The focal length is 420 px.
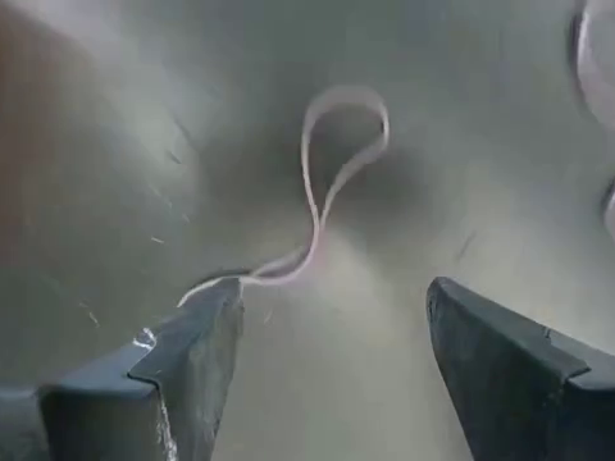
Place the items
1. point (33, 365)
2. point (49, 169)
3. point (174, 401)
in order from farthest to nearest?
point (33, 365) > point (49, 169) > point (174, 401)

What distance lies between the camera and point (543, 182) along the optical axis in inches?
7.40

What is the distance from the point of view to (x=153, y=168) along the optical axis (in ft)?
0.624

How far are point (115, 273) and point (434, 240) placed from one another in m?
0.156

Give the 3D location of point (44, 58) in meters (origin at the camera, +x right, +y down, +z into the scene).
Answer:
(-0.116, -0.076, 0.179)

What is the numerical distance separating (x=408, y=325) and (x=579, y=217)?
9.4 centimetres

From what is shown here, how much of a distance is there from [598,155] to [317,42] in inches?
5.29

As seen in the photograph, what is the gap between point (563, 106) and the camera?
0.589 ft

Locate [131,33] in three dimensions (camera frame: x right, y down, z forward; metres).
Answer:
(-0.076, -0.084, 0.176)

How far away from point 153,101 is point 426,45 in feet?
0.396

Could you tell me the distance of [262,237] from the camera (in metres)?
0.197

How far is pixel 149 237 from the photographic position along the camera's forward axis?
19.8 cm

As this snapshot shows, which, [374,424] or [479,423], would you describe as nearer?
[479,423]

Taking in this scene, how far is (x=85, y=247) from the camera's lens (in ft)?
0.656

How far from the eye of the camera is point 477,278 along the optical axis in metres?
0.200

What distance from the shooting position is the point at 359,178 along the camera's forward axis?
0.190 meters

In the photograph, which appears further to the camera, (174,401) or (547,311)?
(547,311)

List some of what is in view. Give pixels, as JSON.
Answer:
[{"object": "loose band", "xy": [324, 192]}]
